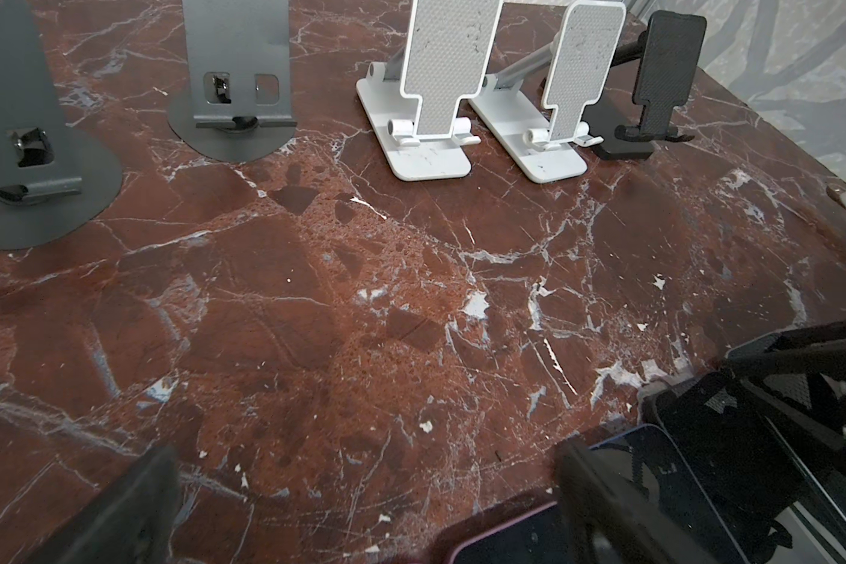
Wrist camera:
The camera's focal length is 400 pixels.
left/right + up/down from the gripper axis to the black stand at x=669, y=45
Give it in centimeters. right by 25.0, up by 7.0
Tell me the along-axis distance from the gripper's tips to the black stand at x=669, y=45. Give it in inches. 12.0
